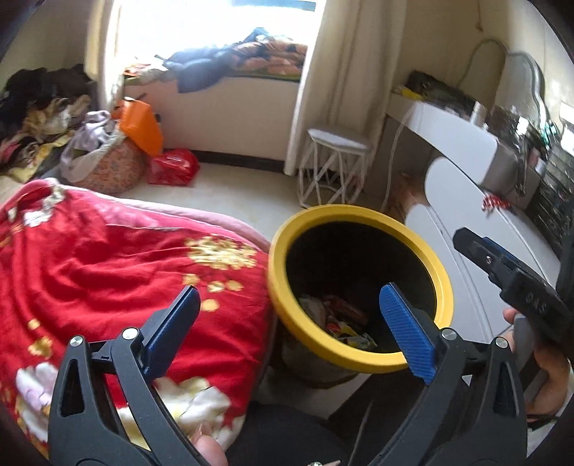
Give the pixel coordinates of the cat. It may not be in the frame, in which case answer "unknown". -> unknown
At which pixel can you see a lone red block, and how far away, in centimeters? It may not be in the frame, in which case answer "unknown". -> unknown
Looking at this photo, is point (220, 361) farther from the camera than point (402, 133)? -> no
